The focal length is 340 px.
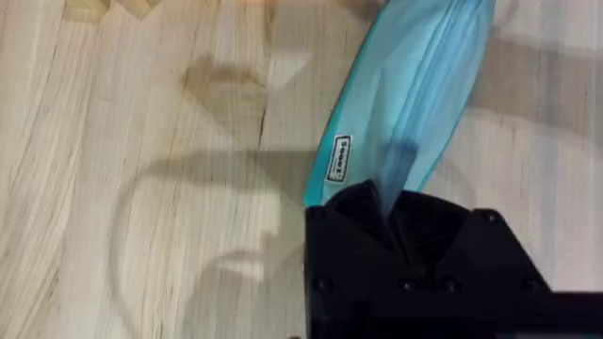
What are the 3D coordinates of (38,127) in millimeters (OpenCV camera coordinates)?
(-203, -35, 268)

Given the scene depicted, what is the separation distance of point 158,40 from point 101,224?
15.4 cm

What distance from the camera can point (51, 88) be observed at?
0.888 ft

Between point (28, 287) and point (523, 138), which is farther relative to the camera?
point (523, 138)

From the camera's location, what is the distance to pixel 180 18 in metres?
0.282

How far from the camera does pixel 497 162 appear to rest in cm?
28.7

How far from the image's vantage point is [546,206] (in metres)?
0.286

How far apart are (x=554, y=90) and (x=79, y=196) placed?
402 mm

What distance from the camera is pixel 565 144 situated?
0.293m

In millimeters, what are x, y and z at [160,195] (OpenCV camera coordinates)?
(-108, 17, 269)

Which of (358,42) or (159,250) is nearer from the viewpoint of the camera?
(159,250)

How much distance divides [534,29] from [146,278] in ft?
1.264

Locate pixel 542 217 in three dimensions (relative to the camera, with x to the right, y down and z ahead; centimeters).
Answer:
(20.2, 3.7, 28.5)

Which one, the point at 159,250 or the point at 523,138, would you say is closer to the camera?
the point at 159,250

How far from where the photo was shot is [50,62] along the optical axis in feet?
0.894

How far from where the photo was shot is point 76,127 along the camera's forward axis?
0.883ft

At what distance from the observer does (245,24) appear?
0.285 metres

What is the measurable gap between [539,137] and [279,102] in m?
0.223

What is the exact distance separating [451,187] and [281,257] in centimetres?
15.1

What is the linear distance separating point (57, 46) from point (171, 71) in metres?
0.092

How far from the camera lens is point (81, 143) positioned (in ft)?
0.881
